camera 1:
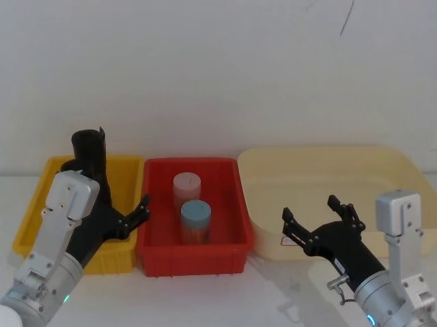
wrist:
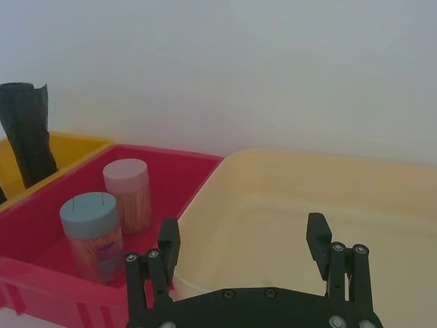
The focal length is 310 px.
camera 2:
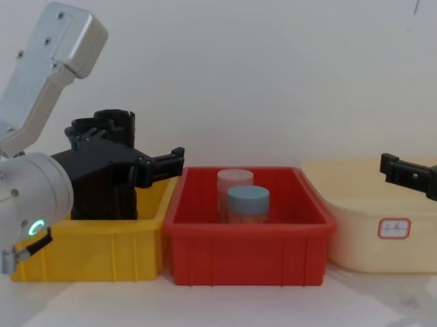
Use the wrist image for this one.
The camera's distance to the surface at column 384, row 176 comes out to 36 centimetres.
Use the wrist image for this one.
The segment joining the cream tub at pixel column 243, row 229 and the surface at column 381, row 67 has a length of 25 centimetres.
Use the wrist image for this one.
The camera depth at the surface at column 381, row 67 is 33 centimetres.
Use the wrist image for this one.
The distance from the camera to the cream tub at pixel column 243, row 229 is 38 centimetres.
